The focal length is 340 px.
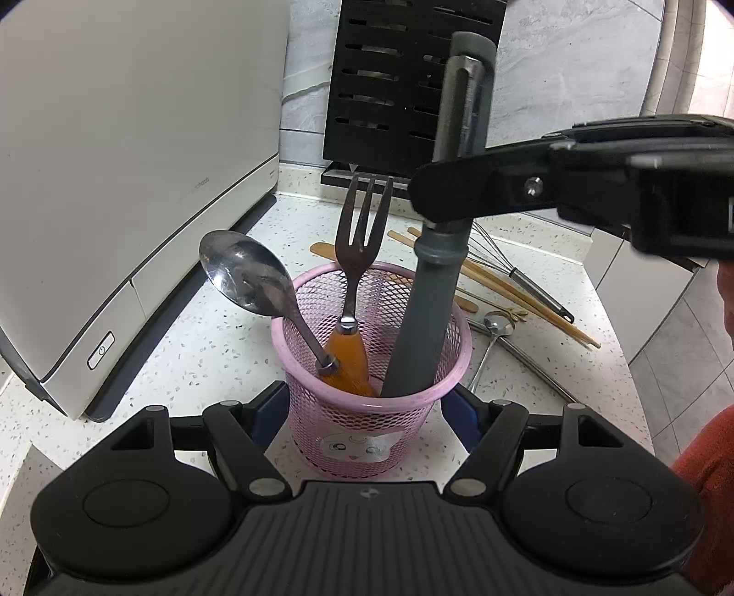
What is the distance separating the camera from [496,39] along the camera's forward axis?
24.6 centimetres

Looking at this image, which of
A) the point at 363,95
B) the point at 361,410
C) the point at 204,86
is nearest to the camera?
the point at 361,410

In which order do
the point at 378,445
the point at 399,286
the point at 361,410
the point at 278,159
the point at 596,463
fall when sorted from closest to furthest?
the point at 596,463 → the point at 361,410 → the point at 378,445 → the point at 399,286 → the point at 278,159

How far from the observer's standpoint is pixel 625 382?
270mm

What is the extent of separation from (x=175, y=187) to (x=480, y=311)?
0.29 metres

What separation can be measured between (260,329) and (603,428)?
24.5cm

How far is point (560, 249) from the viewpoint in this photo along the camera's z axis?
16.78 inches

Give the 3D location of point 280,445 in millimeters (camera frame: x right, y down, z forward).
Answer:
(-55, 88, 197)

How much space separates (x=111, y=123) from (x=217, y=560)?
20.8 centimetres

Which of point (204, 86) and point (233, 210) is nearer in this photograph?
point (204, 86)

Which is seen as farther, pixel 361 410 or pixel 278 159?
pixel 278 159

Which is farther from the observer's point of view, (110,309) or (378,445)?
(110,309)

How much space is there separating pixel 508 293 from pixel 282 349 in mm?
281

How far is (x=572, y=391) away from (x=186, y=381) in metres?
0.31

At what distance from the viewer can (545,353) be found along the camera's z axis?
28.9 centimetres

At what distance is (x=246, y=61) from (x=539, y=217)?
403 millimetres

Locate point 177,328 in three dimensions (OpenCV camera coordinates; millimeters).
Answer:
(-157, 19, 252)

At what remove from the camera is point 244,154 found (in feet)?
1.03

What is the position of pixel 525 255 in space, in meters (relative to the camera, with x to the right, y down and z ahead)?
(0.211, -0.067, 0.419)

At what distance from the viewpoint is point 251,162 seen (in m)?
0.34

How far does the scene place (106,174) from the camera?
0.14m

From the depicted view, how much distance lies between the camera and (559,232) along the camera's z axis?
412 millimetres

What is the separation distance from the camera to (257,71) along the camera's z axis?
271 mm
